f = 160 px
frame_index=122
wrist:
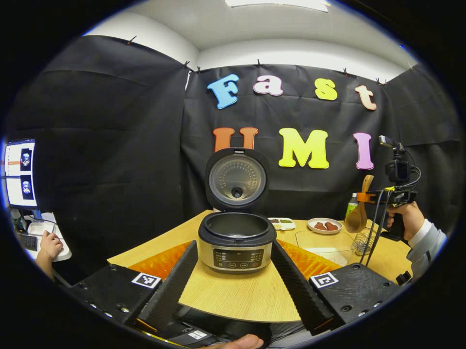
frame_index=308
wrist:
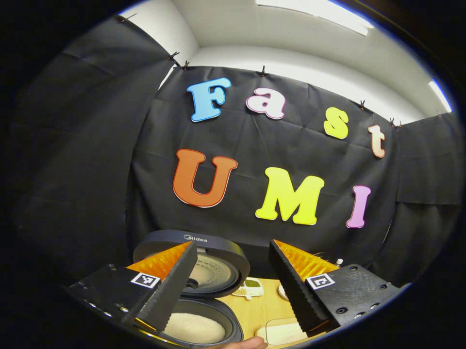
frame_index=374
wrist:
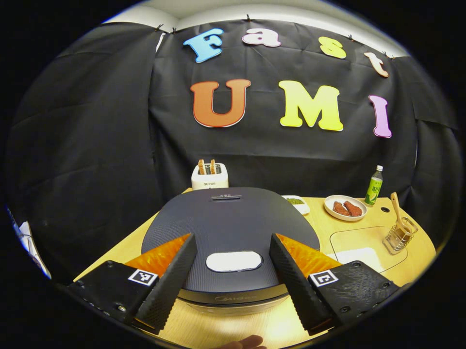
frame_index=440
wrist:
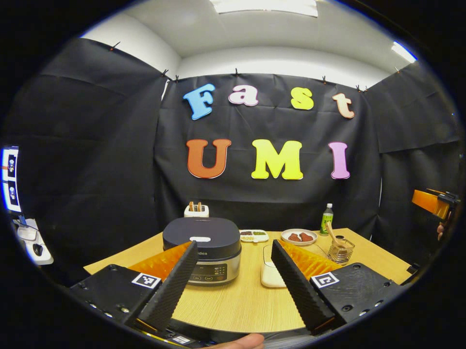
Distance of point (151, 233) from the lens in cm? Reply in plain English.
Along the camera's viewing axis, point (151, 233) is 95.0 cm out.

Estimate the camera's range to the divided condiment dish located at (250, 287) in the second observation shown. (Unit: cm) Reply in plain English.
Measured from the camera, the divided condiment dish located at (250, 287) in the second observation shown is 50.6 cm away.

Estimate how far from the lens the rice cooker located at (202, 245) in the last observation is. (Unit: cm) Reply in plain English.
The estimated depth of the rice cooker located at (202, 245) in the last observation from the camera is 31.1 cm.

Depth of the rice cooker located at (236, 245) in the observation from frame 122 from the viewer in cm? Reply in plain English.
From where the picture was taken, the rice cooker located at (236, 245) in the observation from frame 122 is about 32.3 cm away.

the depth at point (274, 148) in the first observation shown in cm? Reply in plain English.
The estimated depth of point (274, 148) in the first observation shown from the camera is 93.5 cm.

